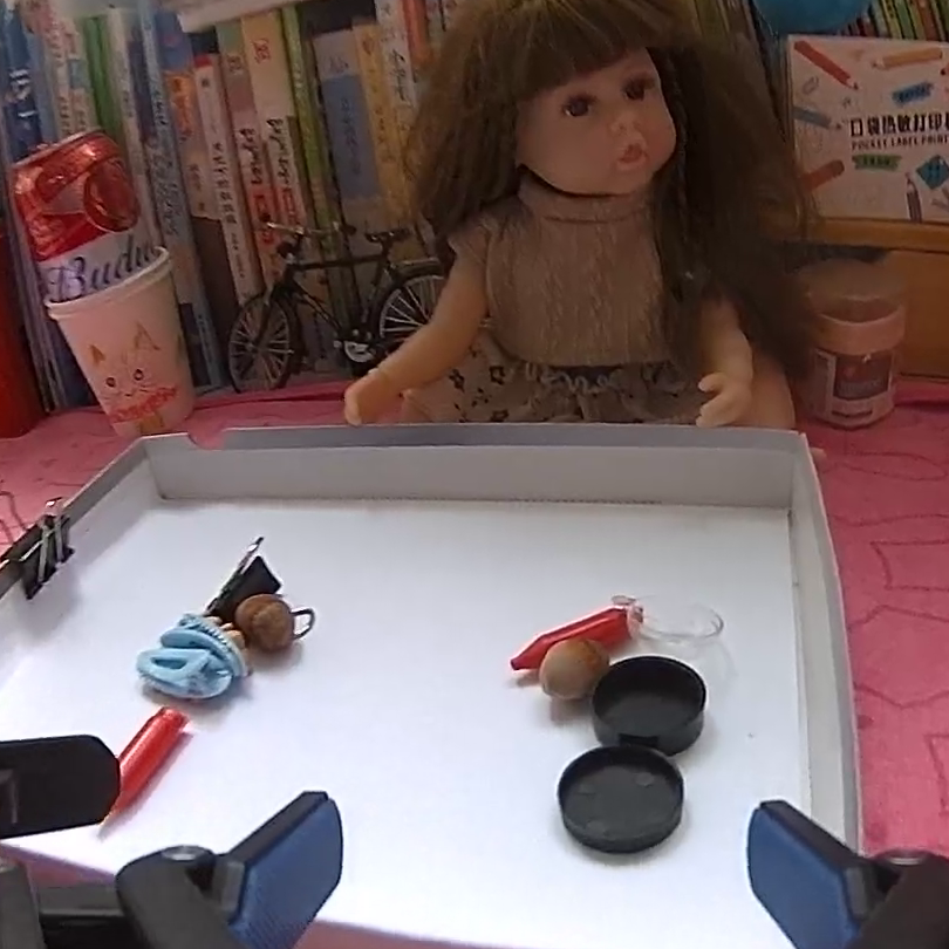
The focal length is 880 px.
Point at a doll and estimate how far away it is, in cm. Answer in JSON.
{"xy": [606, 178], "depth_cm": 33.1}
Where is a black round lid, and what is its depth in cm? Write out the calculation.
Pixel: (619, 797)
Opposite edges: (559, 800), (682, 800)
Apparent size = 682 - 559 = 123 px
True size: about 3.3 cm
Depth = focal length * true size / apparent size = 880 * 3.3 / 123 = 23.6 cm
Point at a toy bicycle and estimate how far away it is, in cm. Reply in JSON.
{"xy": [267, 332], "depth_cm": 48.8}
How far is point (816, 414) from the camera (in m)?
0.405
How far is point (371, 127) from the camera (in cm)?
44.9
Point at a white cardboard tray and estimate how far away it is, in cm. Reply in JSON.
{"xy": [430, 548], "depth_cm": 33.9}
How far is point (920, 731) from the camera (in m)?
0.245
